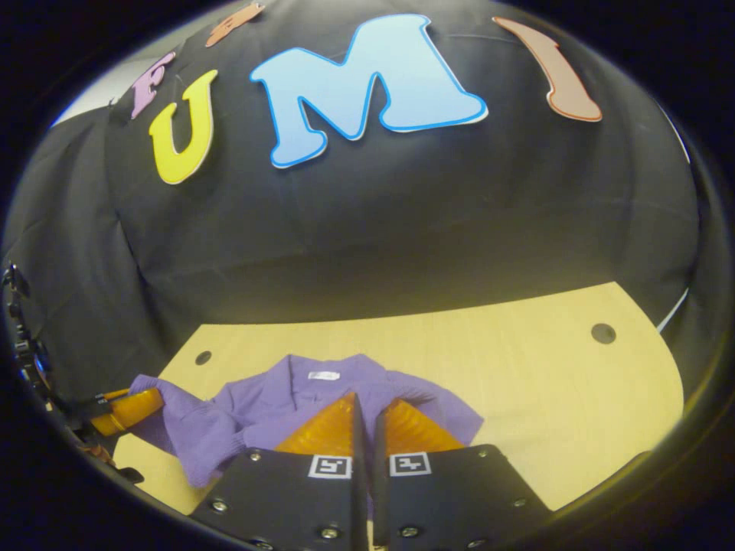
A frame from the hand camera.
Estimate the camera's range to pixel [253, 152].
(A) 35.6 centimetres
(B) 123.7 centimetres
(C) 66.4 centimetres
(A) 35.6 centimetres
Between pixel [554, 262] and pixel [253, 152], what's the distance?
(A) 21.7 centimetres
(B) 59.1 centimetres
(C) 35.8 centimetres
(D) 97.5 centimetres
(B) 59.1 centimetres
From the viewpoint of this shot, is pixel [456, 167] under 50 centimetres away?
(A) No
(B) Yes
(B) Yes
